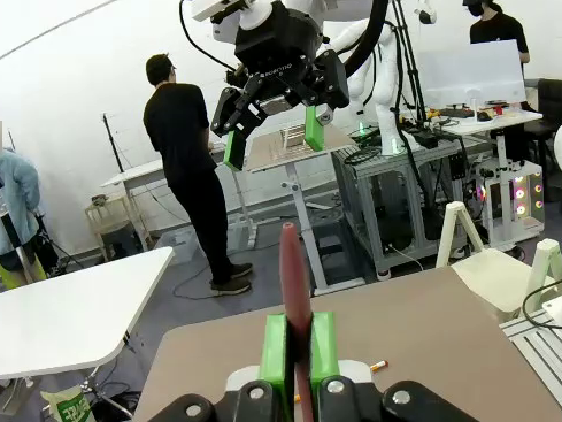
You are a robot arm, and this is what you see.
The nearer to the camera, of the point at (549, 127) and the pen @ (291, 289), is the pen @ (291, 289).
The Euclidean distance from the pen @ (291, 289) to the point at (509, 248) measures 2.6 m.
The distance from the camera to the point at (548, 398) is 0.4 m.
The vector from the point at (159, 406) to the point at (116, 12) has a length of 4.0 m.
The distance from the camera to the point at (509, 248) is 2.3 m.
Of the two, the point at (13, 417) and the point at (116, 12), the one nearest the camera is the point at (13, 417).
